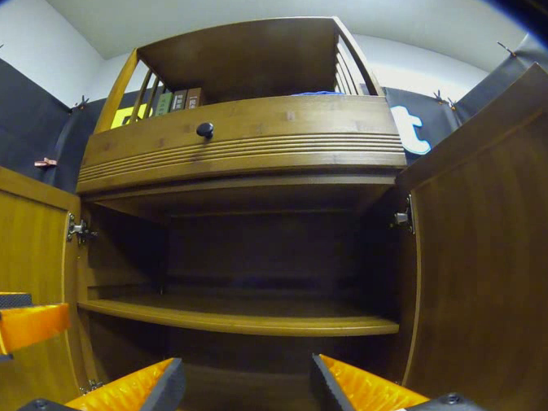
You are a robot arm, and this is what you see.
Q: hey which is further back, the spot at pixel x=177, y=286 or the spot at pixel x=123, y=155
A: spot at pixel x=177, y=286
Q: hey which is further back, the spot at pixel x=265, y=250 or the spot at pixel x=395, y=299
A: spot at pixel x=265, y=250
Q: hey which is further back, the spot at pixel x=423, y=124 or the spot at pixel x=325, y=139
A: spot at pixel x=423, y=124
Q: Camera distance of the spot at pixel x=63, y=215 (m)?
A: 0.352
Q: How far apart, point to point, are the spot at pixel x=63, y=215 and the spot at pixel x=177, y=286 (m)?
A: 0.402
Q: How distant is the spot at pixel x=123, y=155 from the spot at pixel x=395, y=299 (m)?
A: 0.512
